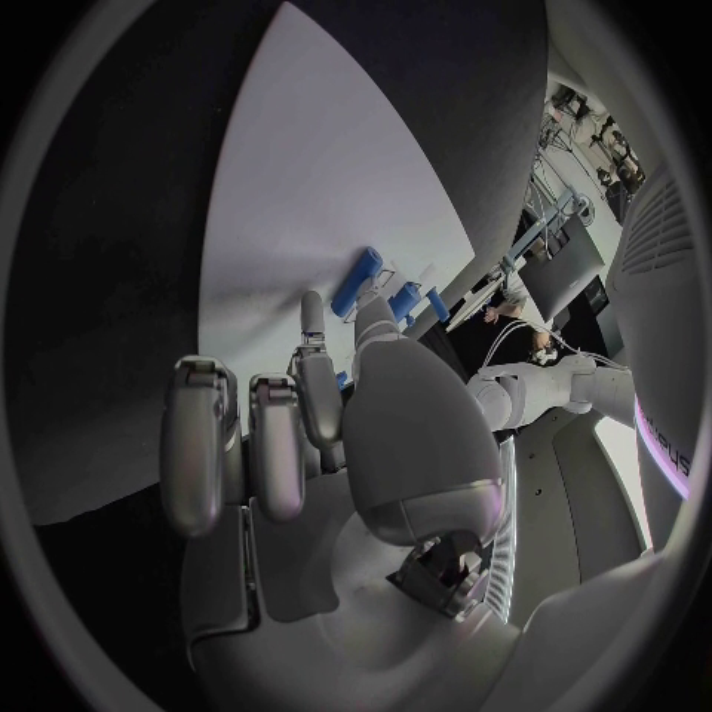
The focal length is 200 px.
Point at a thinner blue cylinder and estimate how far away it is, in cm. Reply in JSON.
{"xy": [370, 263], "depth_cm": 12.6}
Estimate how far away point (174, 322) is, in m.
0.080
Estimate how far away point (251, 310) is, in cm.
10.9
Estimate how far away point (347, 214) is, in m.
0.096
